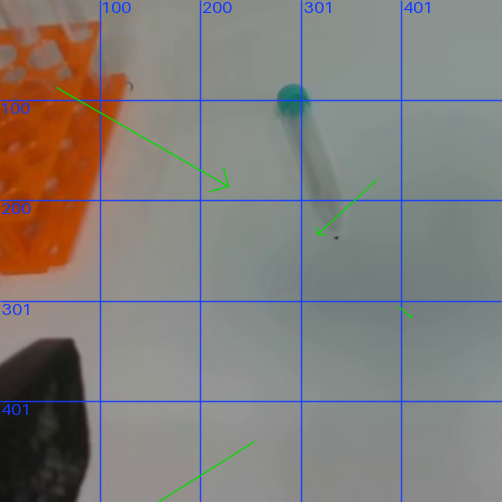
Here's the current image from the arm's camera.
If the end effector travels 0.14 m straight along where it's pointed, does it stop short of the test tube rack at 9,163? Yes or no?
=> yes
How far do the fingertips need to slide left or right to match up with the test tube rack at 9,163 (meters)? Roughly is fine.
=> 0.21 left
